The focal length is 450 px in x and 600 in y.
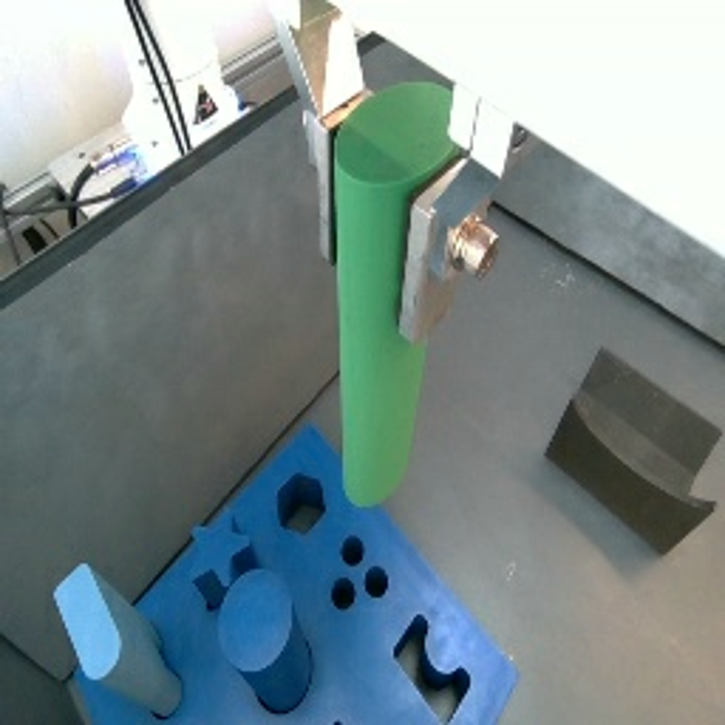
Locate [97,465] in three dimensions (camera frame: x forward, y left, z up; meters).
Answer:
(0.372, 0.217, -0.064)

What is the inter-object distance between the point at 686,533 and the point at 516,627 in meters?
0.153

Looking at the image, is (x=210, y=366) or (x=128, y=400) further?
(x=210, y=366)

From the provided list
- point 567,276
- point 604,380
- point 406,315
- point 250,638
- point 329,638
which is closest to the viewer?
point 406,315

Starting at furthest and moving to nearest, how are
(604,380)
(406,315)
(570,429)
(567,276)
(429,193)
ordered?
(567,276)
(604,380)
(570,429)
(406,315)
(429,193)

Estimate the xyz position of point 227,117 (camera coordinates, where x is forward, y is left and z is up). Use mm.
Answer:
(594, 169, 251)

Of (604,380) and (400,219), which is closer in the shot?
(400,219)

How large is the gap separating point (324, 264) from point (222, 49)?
68.6cm

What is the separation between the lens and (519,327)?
530 mm

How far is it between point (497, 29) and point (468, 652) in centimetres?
32.2

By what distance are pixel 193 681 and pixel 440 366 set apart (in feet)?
1.090

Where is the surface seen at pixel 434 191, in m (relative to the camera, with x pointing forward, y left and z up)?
(0.112, -0.020, 0.033)

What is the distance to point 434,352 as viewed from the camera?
1.694 feet

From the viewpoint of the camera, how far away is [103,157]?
0.611 m

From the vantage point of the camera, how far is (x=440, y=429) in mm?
468

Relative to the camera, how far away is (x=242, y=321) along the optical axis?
0.439 meters

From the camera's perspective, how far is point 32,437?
34.8 cm

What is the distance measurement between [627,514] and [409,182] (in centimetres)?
40.1

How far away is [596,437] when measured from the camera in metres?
0.390

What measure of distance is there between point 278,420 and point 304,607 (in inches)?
6.25

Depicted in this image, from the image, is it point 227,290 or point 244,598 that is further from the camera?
point 227,290

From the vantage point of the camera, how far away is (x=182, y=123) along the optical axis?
533mm

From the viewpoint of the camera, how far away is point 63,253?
1.265ft
